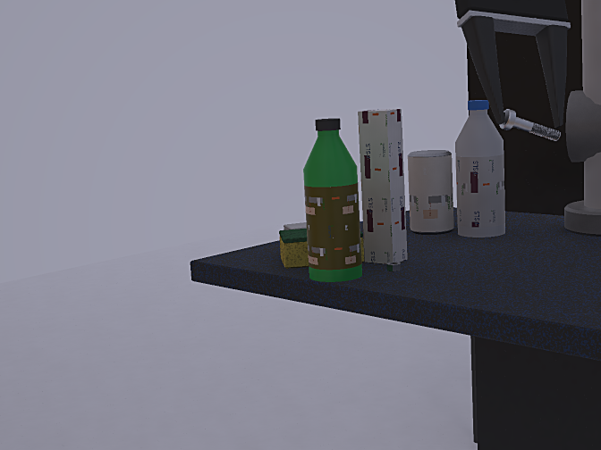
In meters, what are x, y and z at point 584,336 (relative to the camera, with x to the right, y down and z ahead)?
(0.266, 0.104, 0.854)

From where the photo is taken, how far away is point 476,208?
1316 mm

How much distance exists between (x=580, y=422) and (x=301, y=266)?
2.507 ft

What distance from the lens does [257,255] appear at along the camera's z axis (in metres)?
1.283

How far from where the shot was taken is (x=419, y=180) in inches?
53.25

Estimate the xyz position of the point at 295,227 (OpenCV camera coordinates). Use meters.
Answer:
(-0.007, 0.003, 1.258)

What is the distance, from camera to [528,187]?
5.464ft

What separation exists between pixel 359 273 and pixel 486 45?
14.40 inches

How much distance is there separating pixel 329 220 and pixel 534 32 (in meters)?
0.331

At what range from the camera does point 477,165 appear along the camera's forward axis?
1.305 metres

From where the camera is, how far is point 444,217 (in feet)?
4.457

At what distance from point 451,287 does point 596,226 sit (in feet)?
1.128

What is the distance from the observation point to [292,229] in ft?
4.075

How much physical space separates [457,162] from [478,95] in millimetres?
423

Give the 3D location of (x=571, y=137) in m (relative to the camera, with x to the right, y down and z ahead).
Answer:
(0.382, -0.124, 1.284)

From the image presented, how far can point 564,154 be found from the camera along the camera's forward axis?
160.3 cm

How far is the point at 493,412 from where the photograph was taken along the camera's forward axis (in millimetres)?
1802

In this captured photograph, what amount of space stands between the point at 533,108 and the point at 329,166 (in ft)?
2.263
